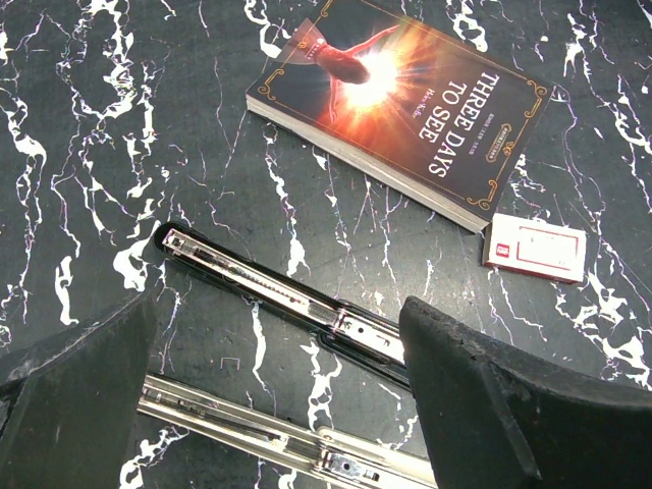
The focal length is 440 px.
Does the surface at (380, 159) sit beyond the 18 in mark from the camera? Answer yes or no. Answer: no
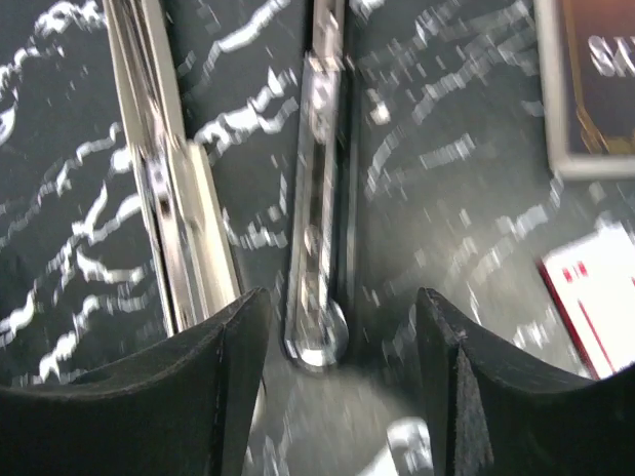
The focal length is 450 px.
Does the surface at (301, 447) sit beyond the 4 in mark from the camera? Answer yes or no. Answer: yes
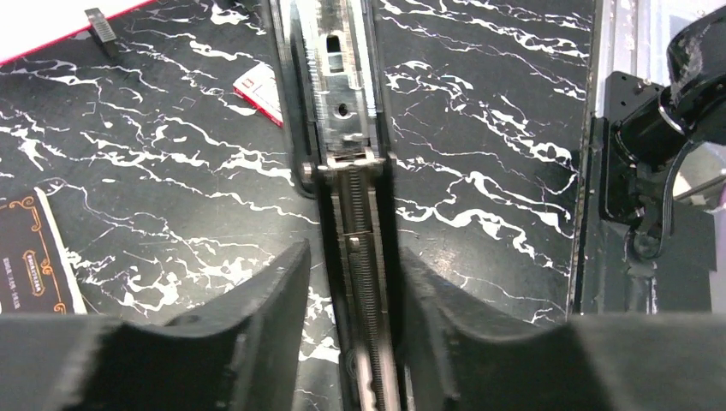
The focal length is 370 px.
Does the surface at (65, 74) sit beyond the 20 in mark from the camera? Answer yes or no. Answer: no
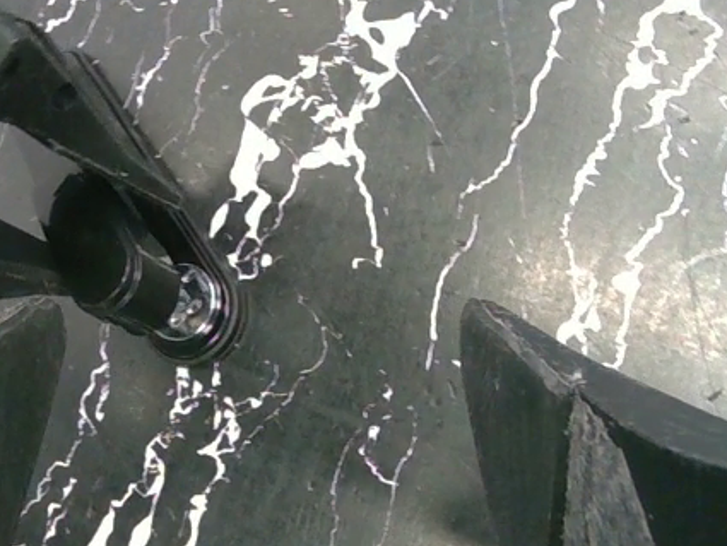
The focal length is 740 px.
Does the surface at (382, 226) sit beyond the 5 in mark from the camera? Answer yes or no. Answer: yes
